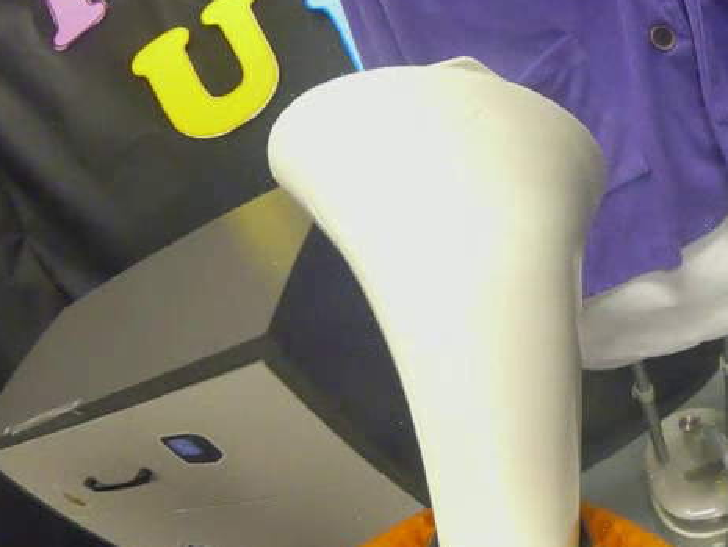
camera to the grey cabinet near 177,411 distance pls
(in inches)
Around 11 in.
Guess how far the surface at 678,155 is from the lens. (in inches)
Around 12 in.
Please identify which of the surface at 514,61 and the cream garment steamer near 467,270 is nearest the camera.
The cream garment steamer near 467,270.
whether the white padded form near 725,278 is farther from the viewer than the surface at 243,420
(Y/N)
Y.
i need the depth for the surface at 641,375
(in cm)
Around 65 cm.
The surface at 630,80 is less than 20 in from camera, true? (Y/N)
Y.
